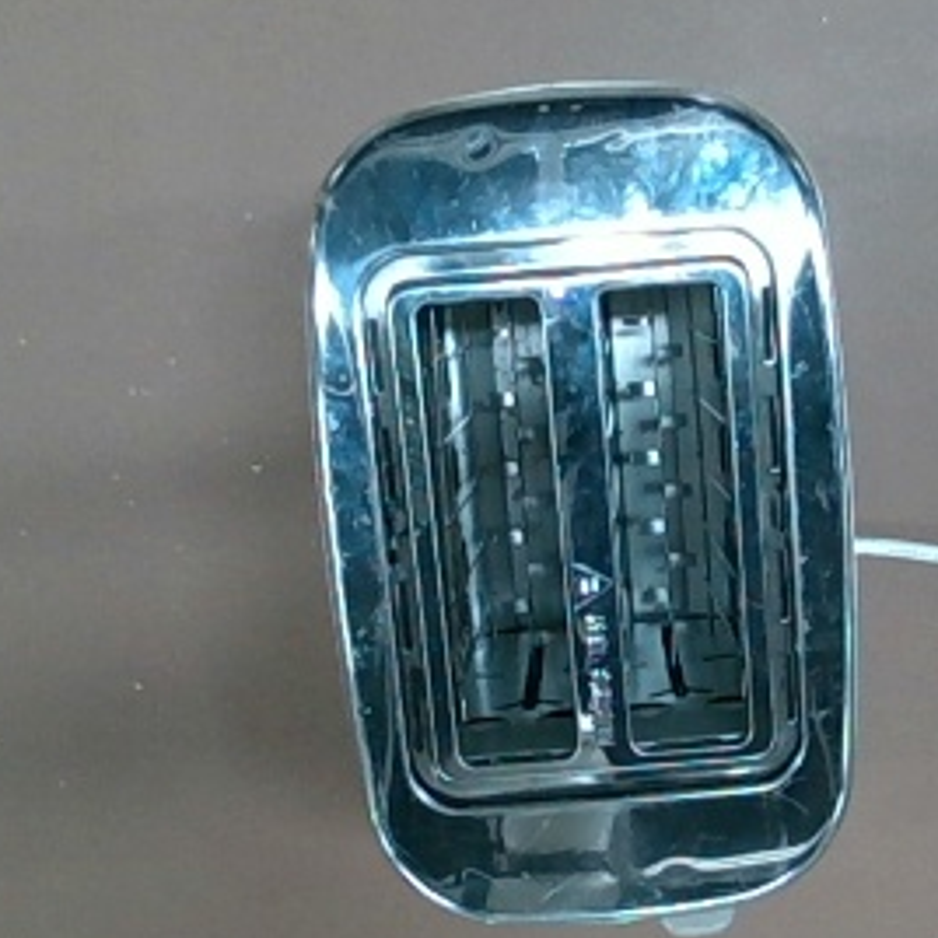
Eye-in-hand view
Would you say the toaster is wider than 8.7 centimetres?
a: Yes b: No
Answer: a: Yes
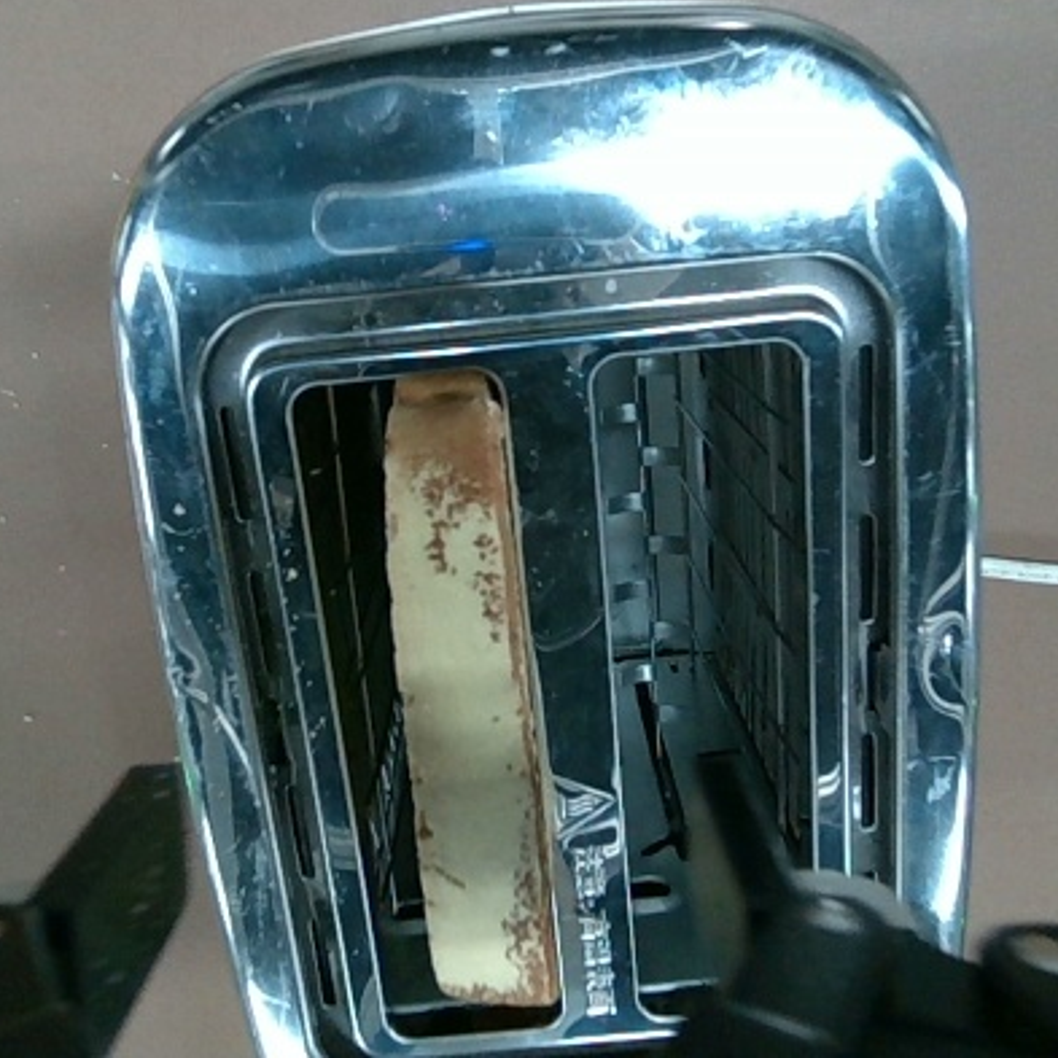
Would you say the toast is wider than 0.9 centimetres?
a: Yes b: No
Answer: a: Yes
